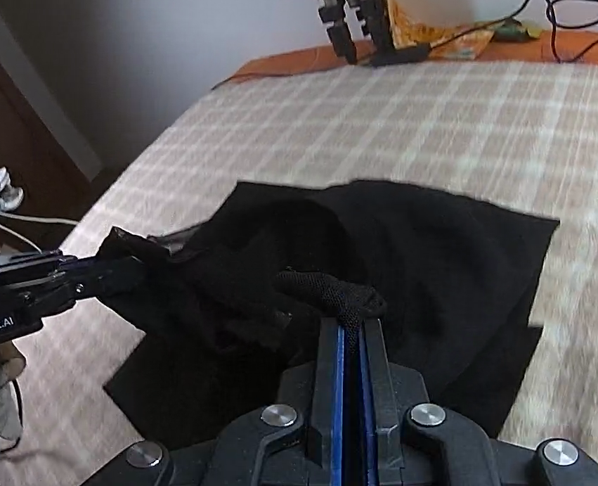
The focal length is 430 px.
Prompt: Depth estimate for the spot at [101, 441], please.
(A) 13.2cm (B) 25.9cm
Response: (B)

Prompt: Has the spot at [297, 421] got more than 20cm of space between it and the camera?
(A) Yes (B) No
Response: (B)

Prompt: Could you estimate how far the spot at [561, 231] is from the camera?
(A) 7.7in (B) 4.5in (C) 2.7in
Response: (A)

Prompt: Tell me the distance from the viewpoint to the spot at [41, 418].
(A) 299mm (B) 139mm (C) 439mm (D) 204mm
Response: (A)

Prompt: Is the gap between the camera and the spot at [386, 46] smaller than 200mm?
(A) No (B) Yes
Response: (A)

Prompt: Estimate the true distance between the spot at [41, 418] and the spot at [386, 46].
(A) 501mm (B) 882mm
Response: (A)

